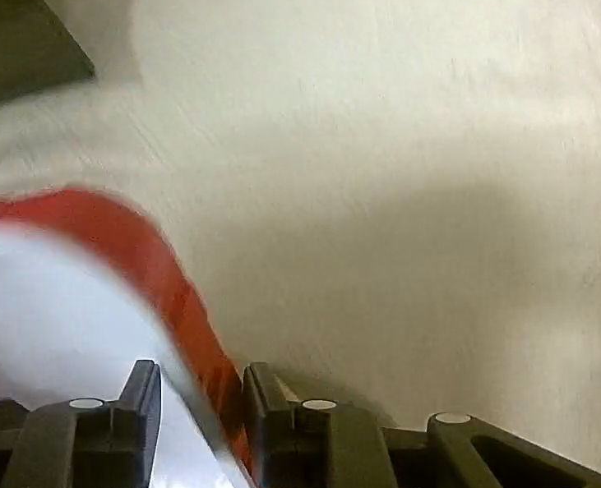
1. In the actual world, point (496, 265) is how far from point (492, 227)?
2.2 cm.
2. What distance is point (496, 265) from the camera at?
32.9 cm.
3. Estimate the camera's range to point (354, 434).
8.9 cm.
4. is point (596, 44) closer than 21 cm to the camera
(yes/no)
No.
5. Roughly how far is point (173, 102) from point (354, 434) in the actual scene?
37.3 cm.
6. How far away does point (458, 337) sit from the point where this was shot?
32.0 cm.
